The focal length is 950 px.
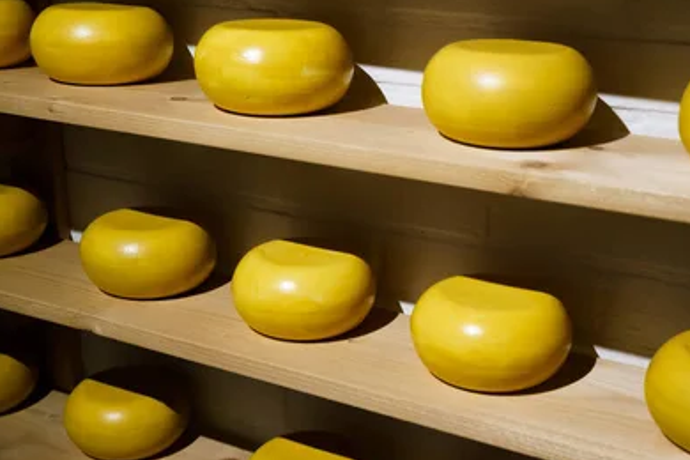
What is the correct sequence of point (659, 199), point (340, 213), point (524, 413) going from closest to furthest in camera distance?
point (659, 199), point (524, 413), point (340, 213)

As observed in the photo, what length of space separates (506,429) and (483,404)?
0.05 metres

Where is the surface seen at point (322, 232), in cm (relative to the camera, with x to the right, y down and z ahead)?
(-3, 0, 144)

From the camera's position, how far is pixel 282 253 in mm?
1302

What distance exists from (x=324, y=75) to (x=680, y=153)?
0.43m

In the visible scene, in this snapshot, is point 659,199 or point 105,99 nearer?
point 659,199

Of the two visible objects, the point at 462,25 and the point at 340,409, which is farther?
the point at 340,409

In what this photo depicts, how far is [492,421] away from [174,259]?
0.53m

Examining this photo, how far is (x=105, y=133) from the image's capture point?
1613 mm

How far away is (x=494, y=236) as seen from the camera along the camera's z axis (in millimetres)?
1294

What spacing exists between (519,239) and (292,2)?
461 mm

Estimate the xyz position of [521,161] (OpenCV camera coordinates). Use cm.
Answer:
(19, -7, 101)

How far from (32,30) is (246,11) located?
0.30 m

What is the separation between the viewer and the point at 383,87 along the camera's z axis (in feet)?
4.28

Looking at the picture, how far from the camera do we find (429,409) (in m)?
1.11

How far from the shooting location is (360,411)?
4.89ft

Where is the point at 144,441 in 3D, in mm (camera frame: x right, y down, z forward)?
(-317, 334, 1511)

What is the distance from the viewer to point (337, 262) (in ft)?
4.13

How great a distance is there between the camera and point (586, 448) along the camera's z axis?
3.40 feet

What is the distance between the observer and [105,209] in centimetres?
166

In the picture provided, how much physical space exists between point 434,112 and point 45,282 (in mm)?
731

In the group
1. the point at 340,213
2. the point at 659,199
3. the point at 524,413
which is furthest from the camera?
the point at 340,213

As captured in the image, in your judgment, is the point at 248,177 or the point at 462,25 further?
the point at 248,177
